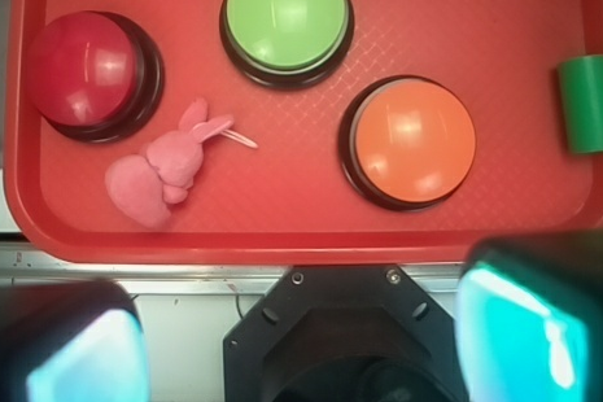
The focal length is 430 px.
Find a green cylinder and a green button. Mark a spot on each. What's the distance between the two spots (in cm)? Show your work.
Green cylinder: at (586, 103), depth ≈ 26.4 cm
Green button: at (287, 14), depth ≈ 25.1 cm
Gap across the image ≈ 19.6 cm
Depth gap = 26.4 - 25.1 = 1.3 cm
Distance = √(gap across the image² + depth gap²) = √(19.6² + 1.3²) = 19.6 cm
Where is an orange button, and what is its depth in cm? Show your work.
Pixel: (410, 140)
Opposite edges: (364, 100), (462, 179)
Span in the image = √((462 - 364)² + (179 - 100)²) = 126 px
Physical span ≈ 7.3 cm
Depth = focal length × physical span / span in the image = 430 × 7.3 / 126 = 24.9 cm
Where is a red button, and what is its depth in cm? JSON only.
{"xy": [88, 69], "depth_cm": 24.4}
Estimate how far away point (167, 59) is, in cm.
28.1
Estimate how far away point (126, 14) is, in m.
0.282
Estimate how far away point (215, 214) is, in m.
0.277
